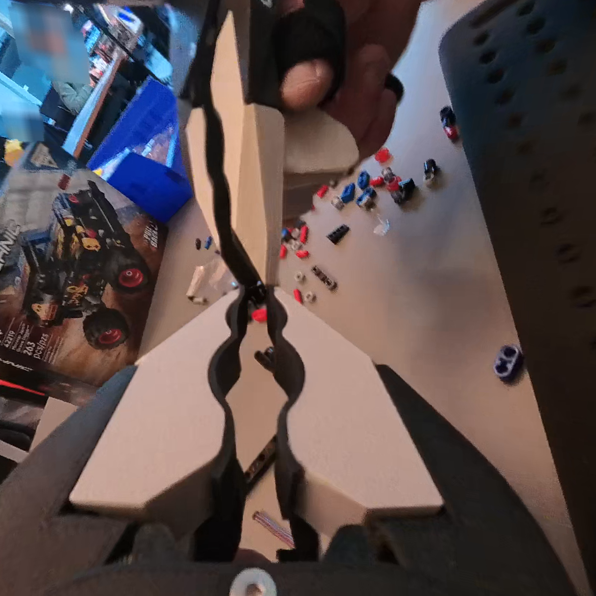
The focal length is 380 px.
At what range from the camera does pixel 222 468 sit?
0.220 ft

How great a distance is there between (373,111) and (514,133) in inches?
3.03

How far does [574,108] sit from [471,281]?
8.9cm

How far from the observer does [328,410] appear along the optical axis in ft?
0.267

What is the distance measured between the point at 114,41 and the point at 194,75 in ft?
10.252

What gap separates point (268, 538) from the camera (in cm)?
21.1

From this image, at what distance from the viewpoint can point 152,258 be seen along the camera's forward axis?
0.505m

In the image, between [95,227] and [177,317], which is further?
[95,227]

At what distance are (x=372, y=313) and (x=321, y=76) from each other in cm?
13.7

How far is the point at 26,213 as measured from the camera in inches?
14.78

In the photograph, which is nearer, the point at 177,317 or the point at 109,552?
the point at 109,552

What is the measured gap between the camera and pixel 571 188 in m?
0.185

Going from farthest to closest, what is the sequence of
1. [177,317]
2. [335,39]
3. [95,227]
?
[95,227] > [177,317] > [335,39]

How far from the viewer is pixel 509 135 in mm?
219

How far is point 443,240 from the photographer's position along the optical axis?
9.41 inches

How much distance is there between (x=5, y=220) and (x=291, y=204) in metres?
0.332

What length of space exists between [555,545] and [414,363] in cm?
9.4

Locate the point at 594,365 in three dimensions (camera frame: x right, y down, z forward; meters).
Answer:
(0.105, 0.026, 0.147)

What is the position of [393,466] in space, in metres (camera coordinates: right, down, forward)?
(0.017, 0.032, 0.070)

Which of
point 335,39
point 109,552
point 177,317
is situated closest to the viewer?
point 109,552

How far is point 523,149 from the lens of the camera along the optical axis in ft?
0.689

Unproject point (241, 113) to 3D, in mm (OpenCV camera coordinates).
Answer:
(-22, -66, 143)
